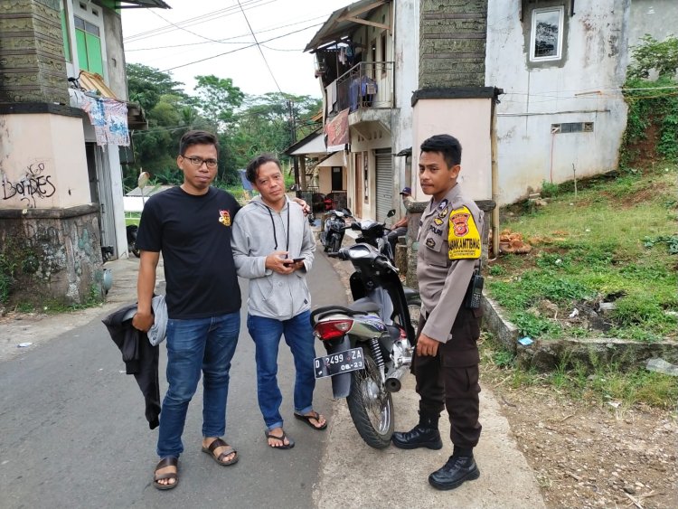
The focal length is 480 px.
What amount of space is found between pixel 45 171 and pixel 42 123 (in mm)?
595

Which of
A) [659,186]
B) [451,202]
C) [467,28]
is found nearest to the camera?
[451,202]

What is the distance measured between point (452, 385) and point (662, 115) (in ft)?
41.1

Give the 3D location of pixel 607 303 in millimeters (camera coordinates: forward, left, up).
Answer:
(4328, -2402, -438)

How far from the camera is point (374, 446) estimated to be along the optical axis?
291cm

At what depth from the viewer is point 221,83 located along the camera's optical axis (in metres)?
46.6

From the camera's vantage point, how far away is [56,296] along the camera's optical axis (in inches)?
253

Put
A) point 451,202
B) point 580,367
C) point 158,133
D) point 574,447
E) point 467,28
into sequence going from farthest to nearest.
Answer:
point 158,133 → point 467,28 → point 580,367 → point 574,447 → point 451,202

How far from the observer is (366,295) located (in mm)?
3746

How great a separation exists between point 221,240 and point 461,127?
394cm

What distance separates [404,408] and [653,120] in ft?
39.4

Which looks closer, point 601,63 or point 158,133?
point 601,63

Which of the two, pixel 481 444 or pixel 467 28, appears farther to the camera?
pixel 467 28

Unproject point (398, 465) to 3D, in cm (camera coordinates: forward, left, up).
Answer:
(284, -35, -124)

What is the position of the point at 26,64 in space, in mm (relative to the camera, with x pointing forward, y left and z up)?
(6020, 3893, 2366)

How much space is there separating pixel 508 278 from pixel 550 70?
8780 millimetres

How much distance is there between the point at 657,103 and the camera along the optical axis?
38.7 feet

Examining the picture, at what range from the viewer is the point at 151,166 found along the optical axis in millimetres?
35969

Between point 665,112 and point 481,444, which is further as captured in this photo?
point 665,112

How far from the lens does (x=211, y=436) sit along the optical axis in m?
3.00

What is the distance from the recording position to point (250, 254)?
9.55 ft

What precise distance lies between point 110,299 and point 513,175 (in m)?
9.89

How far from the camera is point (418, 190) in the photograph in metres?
6.07
